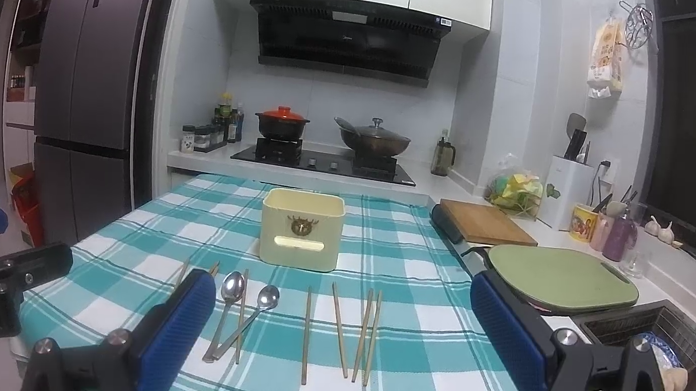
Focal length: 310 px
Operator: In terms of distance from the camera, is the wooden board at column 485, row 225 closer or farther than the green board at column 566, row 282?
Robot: farther
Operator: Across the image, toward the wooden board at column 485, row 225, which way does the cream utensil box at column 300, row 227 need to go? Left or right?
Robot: right
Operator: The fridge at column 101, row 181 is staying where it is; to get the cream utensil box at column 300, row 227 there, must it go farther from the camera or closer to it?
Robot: farther
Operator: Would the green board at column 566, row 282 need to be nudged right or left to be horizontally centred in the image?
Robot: left
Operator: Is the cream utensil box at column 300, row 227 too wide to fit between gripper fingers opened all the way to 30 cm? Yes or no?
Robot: no
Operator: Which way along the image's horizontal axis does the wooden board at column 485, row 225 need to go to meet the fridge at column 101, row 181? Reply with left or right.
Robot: left
